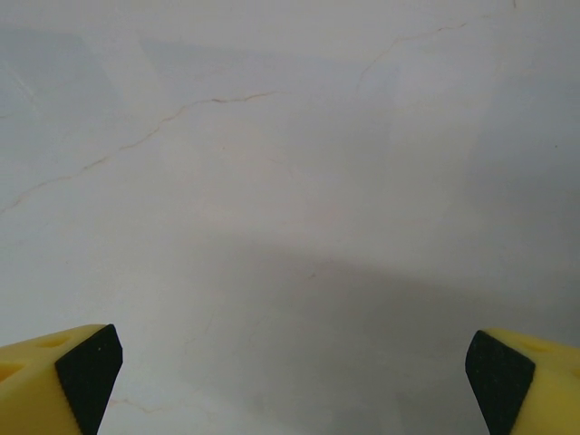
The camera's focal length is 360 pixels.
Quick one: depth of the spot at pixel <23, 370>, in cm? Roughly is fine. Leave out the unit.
7

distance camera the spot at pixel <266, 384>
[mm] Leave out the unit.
163

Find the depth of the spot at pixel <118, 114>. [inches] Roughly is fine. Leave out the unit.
11

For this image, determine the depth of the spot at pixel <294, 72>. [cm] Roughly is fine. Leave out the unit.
28

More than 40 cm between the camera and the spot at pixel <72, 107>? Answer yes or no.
No.

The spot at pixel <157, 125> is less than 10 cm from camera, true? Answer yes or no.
No.

